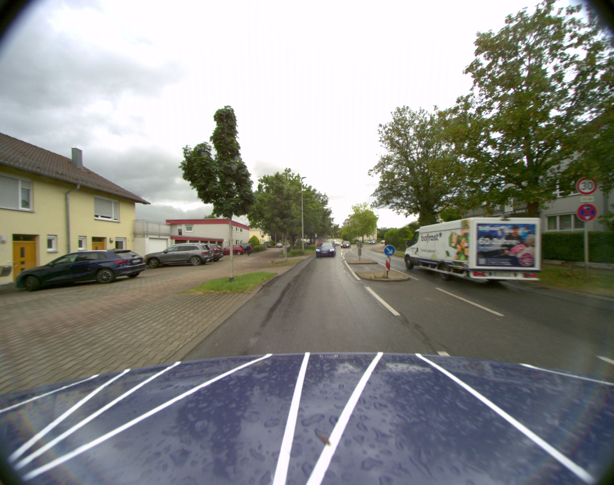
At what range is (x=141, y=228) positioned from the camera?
17090 millimetres

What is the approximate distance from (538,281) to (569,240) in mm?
1298

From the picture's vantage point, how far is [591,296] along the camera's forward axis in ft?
21.6

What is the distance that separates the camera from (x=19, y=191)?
403 inches

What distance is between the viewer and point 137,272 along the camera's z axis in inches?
376

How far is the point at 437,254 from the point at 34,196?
1914cm

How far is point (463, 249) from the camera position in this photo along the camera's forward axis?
22.9 ft

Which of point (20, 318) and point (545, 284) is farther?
point (545, 284)

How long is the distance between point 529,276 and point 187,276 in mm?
13162

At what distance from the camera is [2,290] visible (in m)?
9.07

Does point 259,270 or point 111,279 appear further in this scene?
point 259,270

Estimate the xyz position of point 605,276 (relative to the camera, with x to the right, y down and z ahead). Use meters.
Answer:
(13.19, 1.40, 9.57)

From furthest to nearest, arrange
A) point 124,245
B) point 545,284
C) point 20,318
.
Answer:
1. point 124,245
2. point 545,284
3. point 20,318

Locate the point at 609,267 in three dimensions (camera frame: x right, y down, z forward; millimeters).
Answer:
(13641, 1044, 9775)

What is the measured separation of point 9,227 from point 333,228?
50.0 metres

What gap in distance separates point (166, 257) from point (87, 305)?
1025 centimetres

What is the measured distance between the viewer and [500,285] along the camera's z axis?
18.5 feet

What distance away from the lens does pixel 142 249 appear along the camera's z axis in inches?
674

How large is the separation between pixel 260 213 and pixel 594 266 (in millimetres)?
18057

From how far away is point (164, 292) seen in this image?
286 inches

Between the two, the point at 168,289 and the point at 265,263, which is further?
the point at 265,263

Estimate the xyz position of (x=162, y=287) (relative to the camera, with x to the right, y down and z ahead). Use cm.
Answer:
(-560, 161, 827)

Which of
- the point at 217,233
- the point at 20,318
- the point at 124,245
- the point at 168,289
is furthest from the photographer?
the point at 217,233
